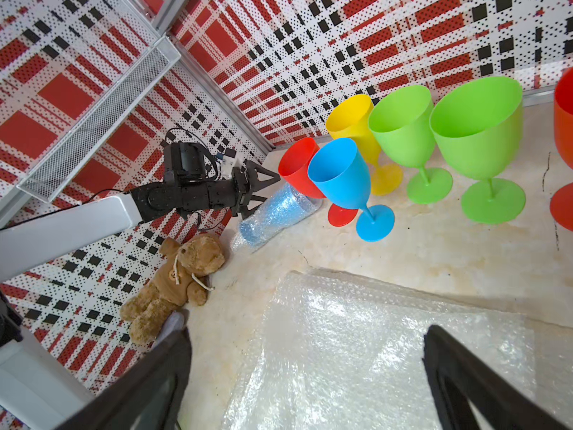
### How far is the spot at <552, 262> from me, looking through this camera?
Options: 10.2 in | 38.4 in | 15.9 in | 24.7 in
10.2 in

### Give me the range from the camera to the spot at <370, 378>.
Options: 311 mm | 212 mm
311 mm

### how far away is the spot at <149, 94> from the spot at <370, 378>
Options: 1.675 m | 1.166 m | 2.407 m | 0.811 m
0.811 m

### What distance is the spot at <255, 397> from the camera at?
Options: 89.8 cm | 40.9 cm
40.9 cm

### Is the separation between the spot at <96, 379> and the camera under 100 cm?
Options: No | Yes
Yes

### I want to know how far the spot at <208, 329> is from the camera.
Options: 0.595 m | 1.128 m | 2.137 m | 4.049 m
0.595 m

